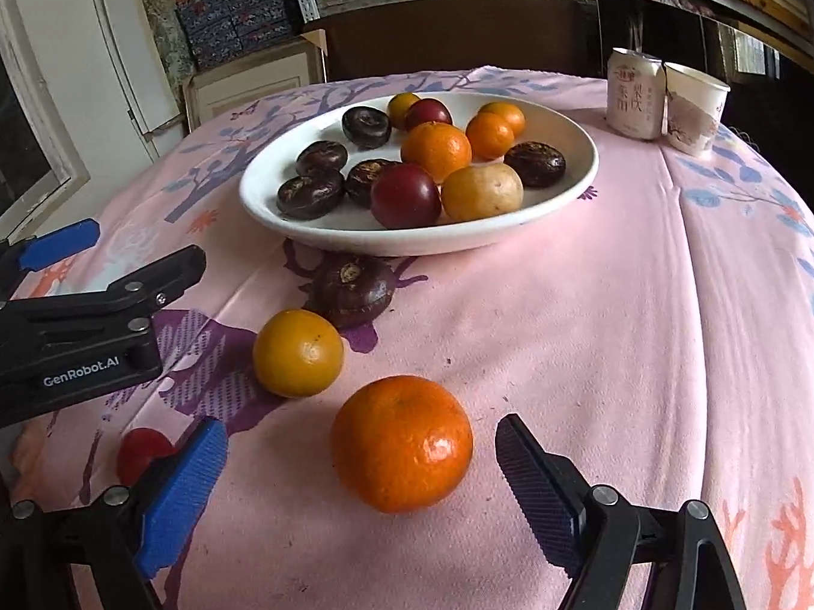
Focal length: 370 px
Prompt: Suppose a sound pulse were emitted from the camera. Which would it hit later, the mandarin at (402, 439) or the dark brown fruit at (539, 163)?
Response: The dark brown fruit.

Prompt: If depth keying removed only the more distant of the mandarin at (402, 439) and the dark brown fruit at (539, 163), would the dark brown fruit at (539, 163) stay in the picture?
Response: No.

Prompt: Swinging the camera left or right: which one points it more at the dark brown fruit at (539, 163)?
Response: Right.

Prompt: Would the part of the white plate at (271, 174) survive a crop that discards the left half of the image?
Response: No.

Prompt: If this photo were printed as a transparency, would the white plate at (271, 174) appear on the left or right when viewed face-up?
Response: Left.

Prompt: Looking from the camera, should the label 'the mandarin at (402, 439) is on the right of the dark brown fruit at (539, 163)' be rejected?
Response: Yes.

